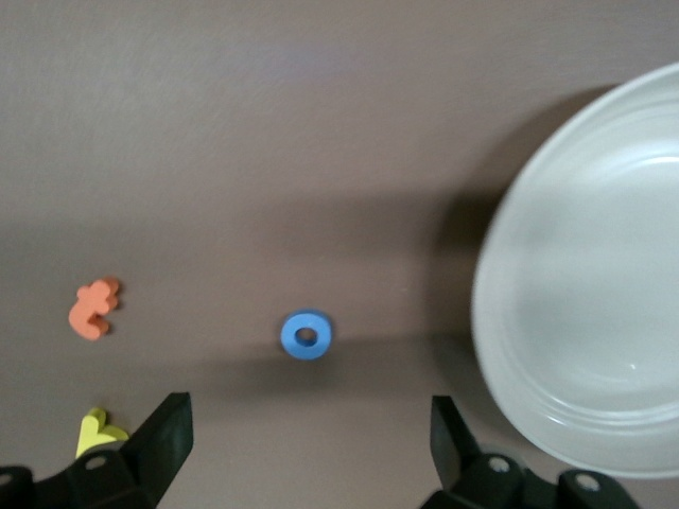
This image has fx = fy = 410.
- Measure how far the surface at [453, 222] and the surface at [285, 174] are from each other. (Unit: m)
- 0.083 m
- how about the surface at [285, 174], is it farther than 0.3 m from the camera
- Nope
- whats closer to the camera the surface at [612, 68] or the surface at [242, 399]
- The surface at [612, 68]
- What distance is there between the surface at [612, 68] and the surface at [606, 85], in m?
- 0.007 m
- Estimate depth: the surface at [70, 94]. (Unit: m)
- 0.180 m
- How far away does the surface at [366, 468] sit from the point where this was shot, in m?
- 0.231 m
- how far between the surface at [366, 468] and the surface at [70, 94]
(Unit: m)
- 0.239 m
